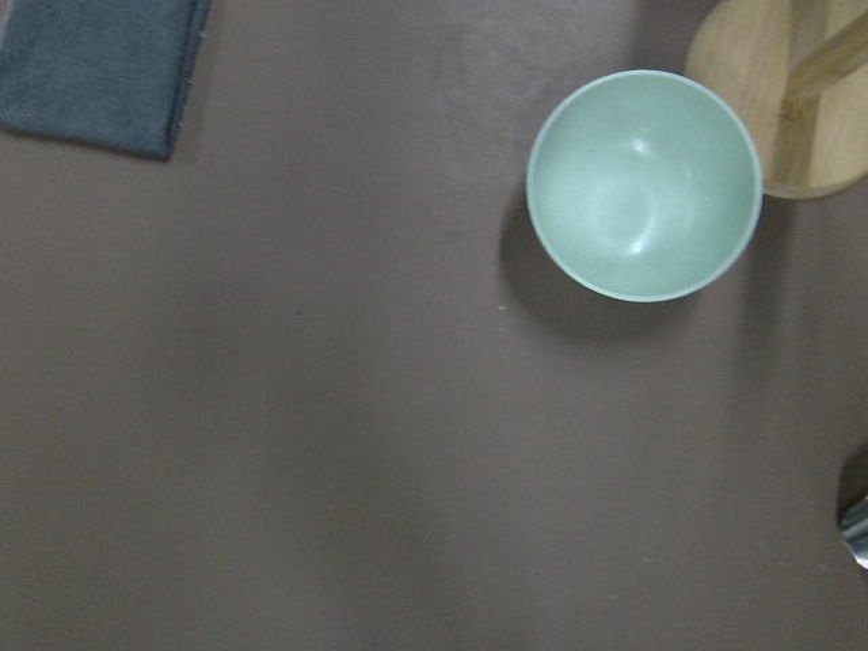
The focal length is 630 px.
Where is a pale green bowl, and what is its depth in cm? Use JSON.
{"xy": [646, 172], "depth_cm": 40.5}
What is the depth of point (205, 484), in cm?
40.3
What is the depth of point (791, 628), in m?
0.40
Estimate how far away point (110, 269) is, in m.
0.41
